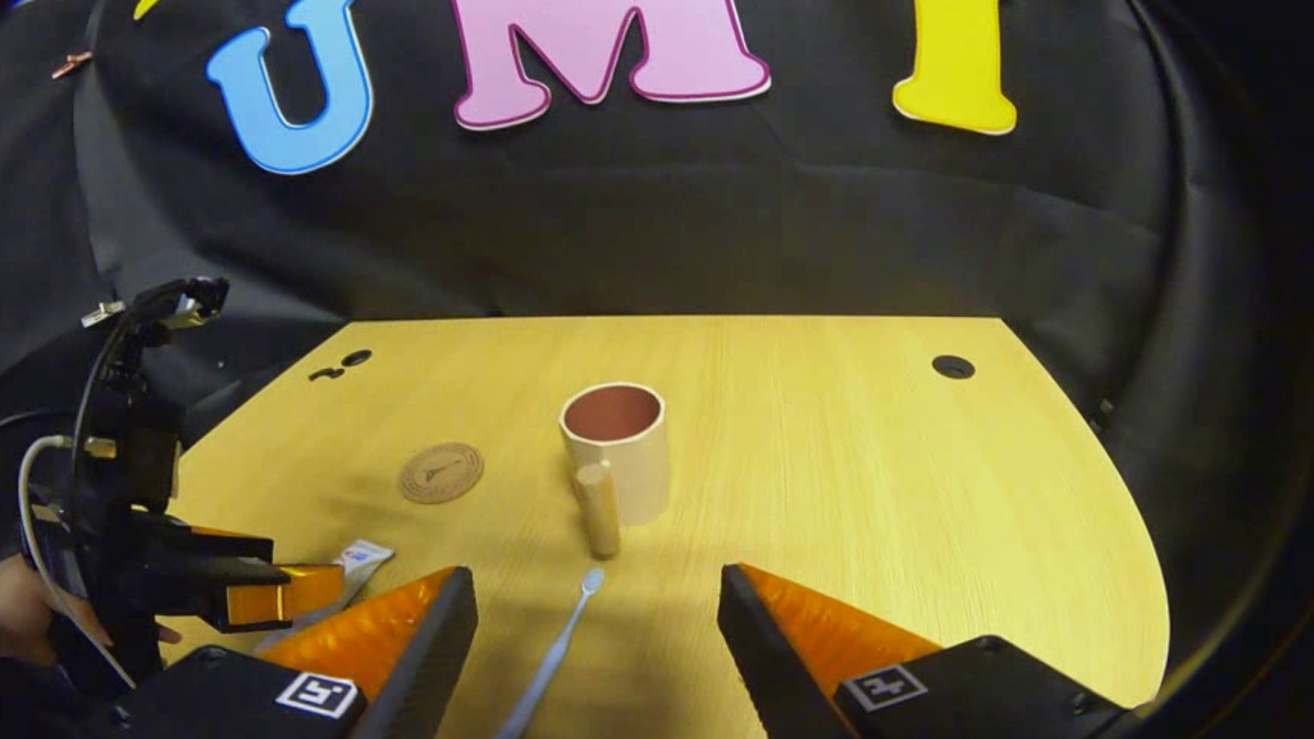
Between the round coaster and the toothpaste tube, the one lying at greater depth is the round coaster.
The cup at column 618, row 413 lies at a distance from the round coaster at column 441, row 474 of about 21 cm.
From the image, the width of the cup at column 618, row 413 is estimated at 7 cm.
